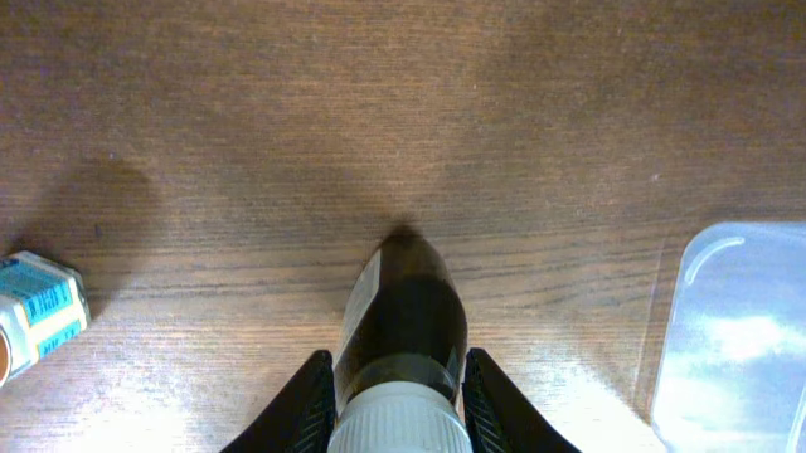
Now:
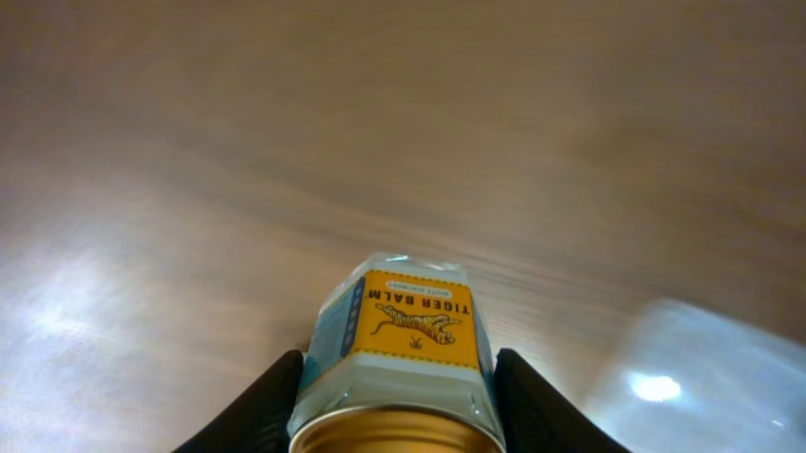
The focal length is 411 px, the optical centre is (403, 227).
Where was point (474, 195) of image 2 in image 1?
[384, 178]
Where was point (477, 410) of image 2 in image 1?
moved
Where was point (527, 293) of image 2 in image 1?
[508, 282]
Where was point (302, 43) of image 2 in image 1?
[87, 63]
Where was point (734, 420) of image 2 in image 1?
out of view
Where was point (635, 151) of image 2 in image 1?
[576, 44]
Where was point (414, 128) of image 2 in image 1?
[272, 120]
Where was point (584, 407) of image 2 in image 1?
[648, 403]
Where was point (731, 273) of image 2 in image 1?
[777, 161]
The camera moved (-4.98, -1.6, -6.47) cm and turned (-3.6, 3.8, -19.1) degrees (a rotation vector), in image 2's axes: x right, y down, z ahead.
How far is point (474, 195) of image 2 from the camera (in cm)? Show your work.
In image 1: (384, 178)
Lens distortion: small
Corrected for the turn = (384, 178) rotated by (3.6, -3.8, 19.1) degrees = (378, 144)
Parallax in x = 378 - 474 = -96 px
Pixels from centre = 378 - 403 = -25 px
Depth = (focal length * move right - pixels from centre * move ahead) / parallax = (411 * (-4.98) - (-25) * (-6.47)) / (-96) = (-2046.78 - 161.75) / (-96) = -2208.53 / (-96) = 23.0 cm
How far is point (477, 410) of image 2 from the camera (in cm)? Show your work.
In image 1: it moved, so can't triangulate
Estimated depth ~ 6.6 cm
